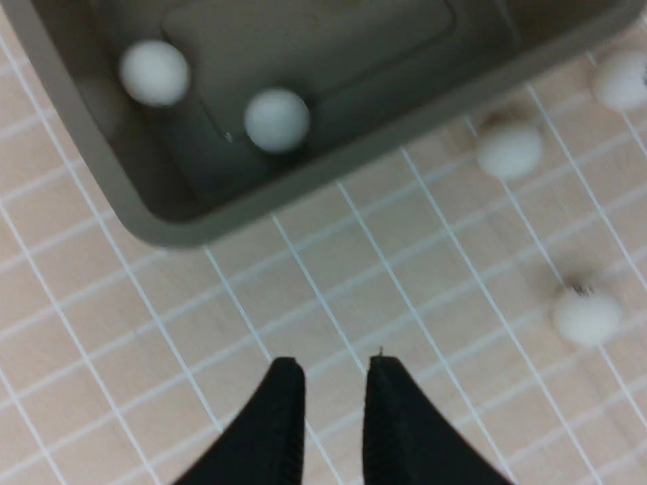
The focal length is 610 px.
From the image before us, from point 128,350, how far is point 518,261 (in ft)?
0.833

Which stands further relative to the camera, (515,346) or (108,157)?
(515,346)

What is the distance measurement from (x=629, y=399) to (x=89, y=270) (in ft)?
1.163

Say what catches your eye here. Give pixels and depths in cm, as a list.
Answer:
- matte white plastic ball (509, 149): 36.9 cm
- olive-green rectangular plastic box (179, 232): 29.3 cm

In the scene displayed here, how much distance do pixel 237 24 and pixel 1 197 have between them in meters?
0.181

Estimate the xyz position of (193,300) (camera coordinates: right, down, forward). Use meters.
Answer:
(-0.081, 0.036, 0.377)

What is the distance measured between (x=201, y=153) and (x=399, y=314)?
162 mm

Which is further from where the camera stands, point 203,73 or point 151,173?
point 203,73

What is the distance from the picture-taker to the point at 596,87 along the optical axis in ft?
1.315

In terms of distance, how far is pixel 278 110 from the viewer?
353 millimetres

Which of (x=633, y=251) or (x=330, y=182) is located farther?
(x=633, y=251)

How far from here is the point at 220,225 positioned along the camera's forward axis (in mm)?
296

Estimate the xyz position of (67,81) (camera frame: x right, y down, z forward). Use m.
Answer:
(-0.122, -0.077, 0.293)

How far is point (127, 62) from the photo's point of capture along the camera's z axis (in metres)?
0.358

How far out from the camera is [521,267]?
15.69 inches

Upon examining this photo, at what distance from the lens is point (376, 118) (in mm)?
393

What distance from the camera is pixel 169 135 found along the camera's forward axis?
15.00 inches

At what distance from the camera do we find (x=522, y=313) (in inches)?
15.61
